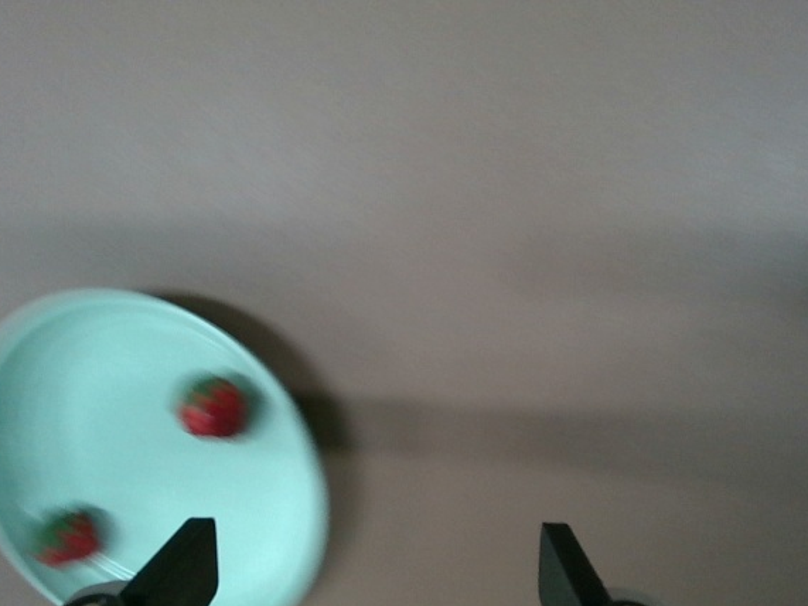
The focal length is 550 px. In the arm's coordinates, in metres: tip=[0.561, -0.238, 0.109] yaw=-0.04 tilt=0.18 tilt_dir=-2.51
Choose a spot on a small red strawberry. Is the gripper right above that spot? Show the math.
Small red strawberry: at (215, 404)
Spot straight below the gripper: (425, 424)
Error right in the image ≈ -0.098 m
Error up in the image ≈ 0.015 m
Image right, in the arm's axes = (cos(yaw), sin(yaw)) = (cos(-0.04), sin(-0.04)) = (0.999, -0.040)
Image up, in the arm's axes = (-sin(yaw), cos(yaw)) = (0.040, 0.999)
Move = error right · image right + error up · image up = -0.098 · (0.999, -0.040) + 0.015 · (0.040, 0.999) = (-0.097, 0.019) m
Target = tip + move = (0.561, -0.238) + (-0.097, 0.019) = (0.464, -0.219) m
Length of the move = √((-0.097)² + 0.019²) = 0.099 m
Lined up (within 0.02 m)? 0.099 ≥ 0.02, so no
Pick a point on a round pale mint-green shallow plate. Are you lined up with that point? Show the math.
Round pale mint-green shallow plate: at (74, 385)
Spot straight below the gripper: (425, 424)
Error right in the image ≈ -0.193 m
Error up in the image ≈ 0.015 m
Image right, in the arm's axes = (cos(yaw), sin(yaw)) = (cos(-0.04), sin(-0.04)) = (0.999, -0.040)
Image up, in the arm's axes = (-sin(yaw), cos(yaw)) = (0.040, 0.999)
Move = error right · image right + error up · image up = -0.193 · (0.999, -0.040) + 0.015 · (0.040, 0.999) = (-0.192, 0.023) m
Target = tip + move = (0.561, -0.238) + (-0.192, 0.023) = (0.369, -0.215) m
Length of the move = √((-0.192)² + 0.023²) = 0.193 m
Lined up (within 0.02 m)? 0.193 ≥ 0.02, so no
